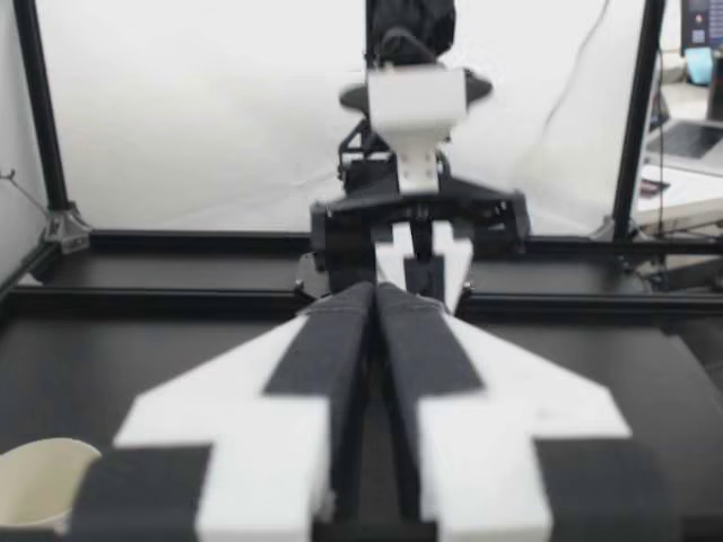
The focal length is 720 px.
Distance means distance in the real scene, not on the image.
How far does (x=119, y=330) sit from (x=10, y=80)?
0.312 meters

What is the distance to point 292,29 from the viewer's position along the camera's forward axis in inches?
35.57

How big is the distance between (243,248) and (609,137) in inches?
19.19

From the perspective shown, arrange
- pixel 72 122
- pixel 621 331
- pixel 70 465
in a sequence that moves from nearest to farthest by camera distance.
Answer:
pixel 70 465
pixel 621 331
pixel 72 122

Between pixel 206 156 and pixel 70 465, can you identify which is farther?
pixel 206 156

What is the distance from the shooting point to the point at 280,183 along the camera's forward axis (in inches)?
39.73

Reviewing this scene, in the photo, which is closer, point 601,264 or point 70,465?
point 70,465

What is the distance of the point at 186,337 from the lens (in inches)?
28.26

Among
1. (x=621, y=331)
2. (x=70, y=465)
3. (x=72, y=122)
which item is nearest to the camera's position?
(x=70, y=465)

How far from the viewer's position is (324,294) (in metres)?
0.755

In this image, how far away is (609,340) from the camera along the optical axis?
72.3 centimetres

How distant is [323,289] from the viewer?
764mm

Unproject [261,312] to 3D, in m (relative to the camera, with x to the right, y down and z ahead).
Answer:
(-0.130, 0.048, 0.764)

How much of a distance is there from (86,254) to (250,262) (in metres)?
0.204

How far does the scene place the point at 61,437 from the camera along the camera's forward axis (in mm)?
575

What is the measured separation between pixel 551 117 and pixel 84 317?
2.049 feet

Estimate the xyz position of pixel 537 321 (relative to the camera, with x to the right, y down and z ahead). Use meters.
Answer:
(0.160, 0.057, 0.757)

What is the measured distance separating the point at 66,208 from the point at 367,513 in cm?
57.9

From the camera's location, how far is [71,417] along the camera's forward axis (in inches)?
23.63

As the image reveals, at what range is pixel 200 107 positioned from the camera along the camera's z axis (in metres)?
0.933

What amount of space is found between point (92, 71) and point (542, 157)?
1.925 feet

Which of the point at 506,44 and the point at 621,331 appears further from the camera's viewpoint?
the point at 506,44

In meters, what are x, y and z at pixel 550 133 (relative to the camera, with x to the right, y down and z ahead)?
(0.222, -0.178, 0.962)
